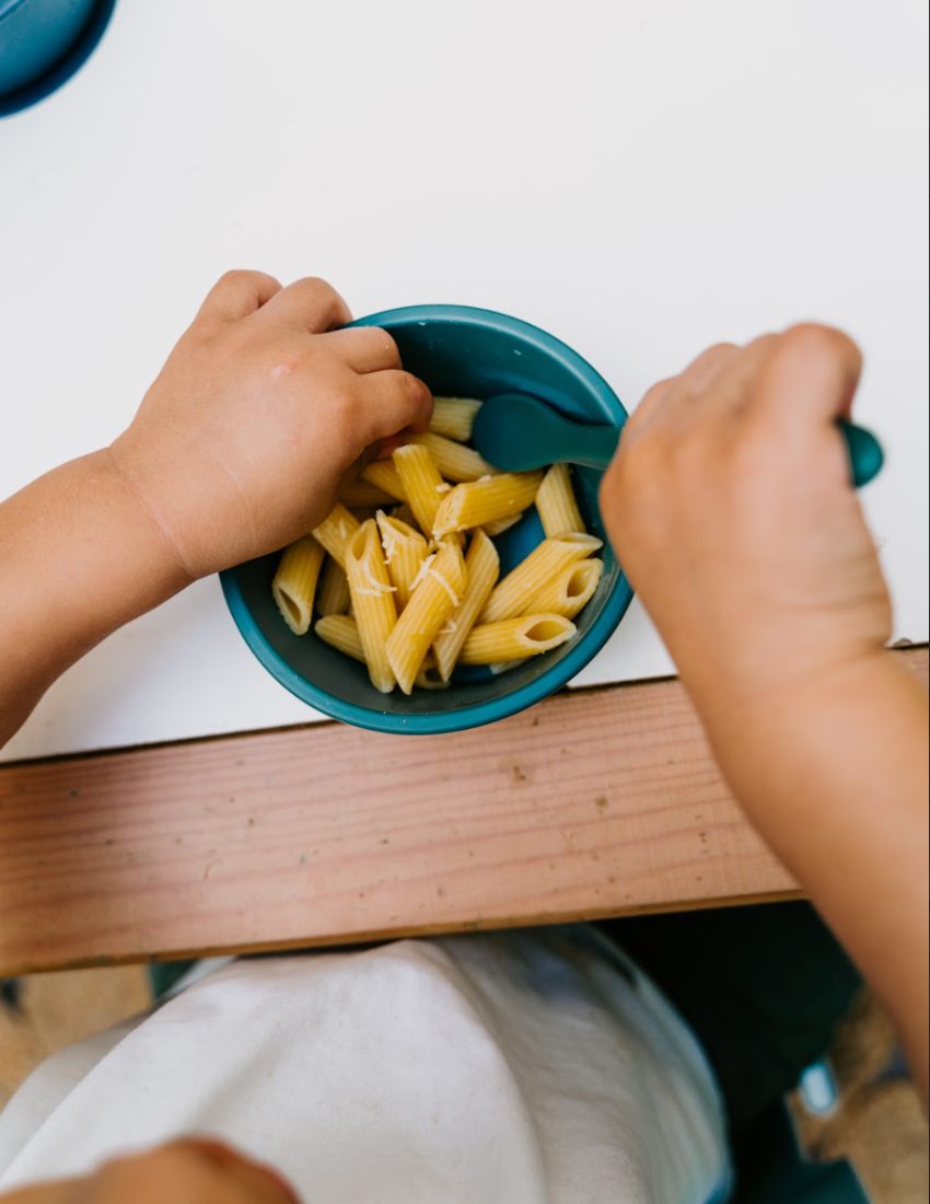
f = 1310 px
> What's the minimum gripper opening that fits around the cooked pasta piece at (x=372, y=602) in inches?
About 0.5 inches.
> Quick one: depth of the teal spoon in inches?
About 13.9 inches.
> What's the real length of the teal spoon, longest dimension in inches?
About 4.6 inches.
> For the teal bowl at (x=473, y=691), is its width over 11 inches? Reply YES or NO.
NO.
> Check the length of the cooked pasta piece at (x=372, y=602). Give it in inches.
About 1.9 inches.
